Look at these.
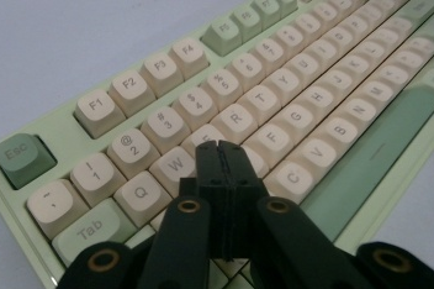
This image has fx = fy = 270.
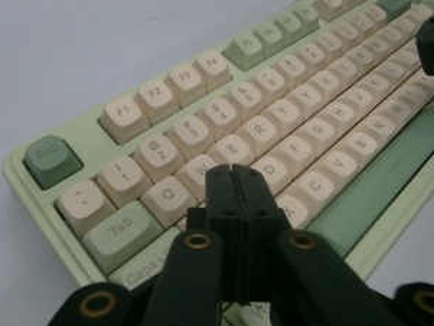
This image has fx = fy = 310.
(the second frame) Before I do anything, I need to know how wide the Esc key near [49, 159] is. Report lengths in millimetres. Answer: 19
